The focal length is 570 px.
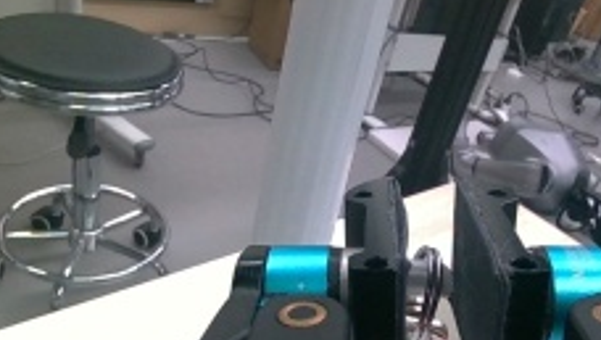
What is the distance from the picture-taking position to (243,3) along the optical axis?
270.5 cm

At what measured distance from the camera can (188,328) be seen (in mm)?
370

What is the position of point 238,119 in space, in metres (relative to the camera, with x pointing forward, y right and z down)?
(2.084, -0.209, -0.171)

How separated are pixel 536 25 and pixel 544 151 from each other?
6.547 ft

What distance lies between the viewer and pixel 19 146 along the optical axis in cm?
165.3

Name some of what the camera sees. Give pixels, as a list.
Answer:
- post (330, 93)
- small metal ring (428, 291)

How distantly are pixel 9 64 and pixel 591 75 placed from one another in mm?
3450

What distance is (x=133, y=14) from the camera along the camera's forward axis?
2437mm

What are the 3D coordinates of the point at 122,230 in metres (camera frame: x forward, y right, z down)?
(1.325, -0.390, 0.138)

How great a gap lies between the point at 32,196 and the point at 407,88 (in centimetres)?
199.9

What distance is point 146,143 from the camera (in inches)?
65.73

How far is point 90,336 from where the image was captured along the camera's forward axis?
35.3 cm

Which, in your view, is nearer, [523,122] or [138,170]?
[138,170]

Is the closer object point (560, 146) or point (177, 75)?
point (177, 75)

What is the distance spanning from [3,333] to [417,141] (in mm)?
1119

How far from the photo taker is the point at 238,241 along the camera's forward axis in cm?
148.7

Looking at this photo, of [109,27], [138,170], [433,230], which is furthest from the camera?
[138,170]

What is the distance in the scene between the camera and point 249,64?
2.578 m
